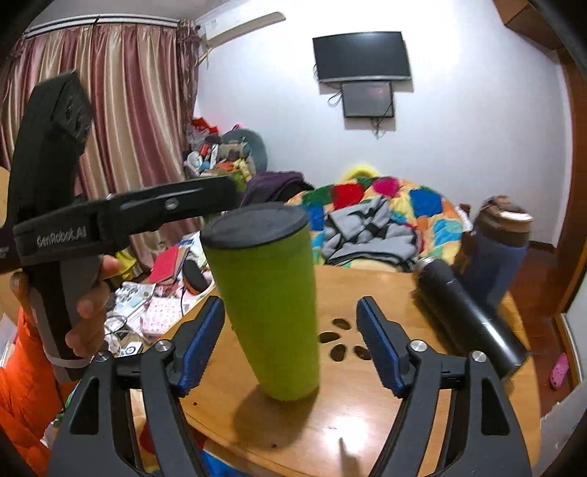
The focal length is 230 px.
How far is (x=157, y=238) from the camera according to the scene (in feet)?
5.561

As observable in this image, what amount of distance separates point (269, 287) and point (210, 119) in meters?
2.522

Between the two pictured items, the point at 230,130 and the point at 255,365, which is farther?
the point at 230,130

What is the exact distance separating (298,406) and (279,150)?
206.5 cm

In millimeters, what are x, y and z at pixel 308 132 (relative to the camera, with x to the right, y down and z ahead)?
(171, -970, 1785)

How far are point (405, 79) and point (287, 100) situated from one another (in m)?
1.028

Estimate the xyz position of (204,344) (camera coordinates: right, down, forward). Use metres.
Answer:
(-0.034, 0.040, 0.080)

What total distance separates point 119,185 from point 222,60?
1.603m

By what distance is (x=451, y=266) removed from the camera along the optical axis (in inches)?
9.83

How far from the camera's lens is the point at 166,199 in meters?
0.088

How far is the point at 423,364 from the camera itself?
0.198 ft

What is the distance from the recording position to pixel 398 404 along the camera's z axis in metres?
0.160

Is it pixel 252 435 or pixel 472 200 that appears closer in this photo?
pixel 252 435

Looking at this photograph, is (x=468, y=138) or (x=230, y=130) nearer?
(x=468, y=138)

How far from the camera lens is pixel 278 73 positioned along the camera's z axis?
5.235 ft

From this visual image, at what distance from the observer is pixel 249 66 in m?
1.641

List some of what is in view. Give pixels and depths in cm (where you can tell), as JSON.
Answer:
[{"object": "wooden table", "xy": [367, 414], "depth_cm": 16.0}, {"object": "upright blue bottle", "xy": [495, 257]}, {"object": "black bottle", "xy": [473, 315], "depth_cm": 17.2}, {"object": "lime green cup", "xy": [273, 312], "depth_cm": 12.3}]

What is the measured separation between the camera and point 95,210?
2.43 inches
